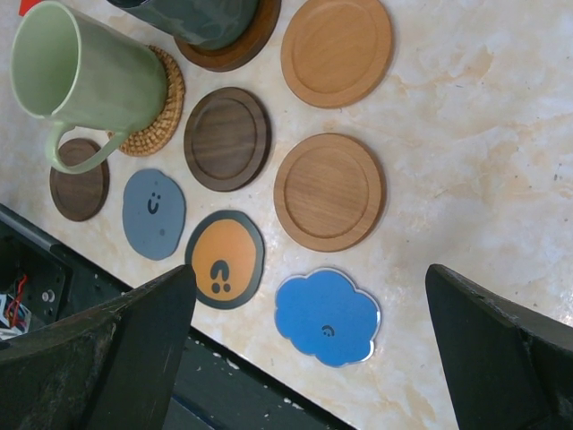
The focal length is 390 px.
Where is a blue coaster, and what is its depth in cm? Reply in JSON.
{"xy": [327, 313], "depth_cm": 30.1}
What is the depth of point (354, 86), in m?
0.285
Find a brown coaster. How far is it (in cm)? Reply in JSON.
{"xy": [226, 58], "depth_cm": 32.8}
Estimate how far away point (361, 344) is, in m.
0.290
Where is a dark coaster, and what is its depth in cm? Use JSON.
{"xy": [226, 136], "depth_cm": 33.3}
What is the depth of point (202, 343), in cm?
35.3
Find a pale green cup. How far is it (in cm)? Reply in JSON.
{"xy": [89, 81], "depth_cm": 28.5}
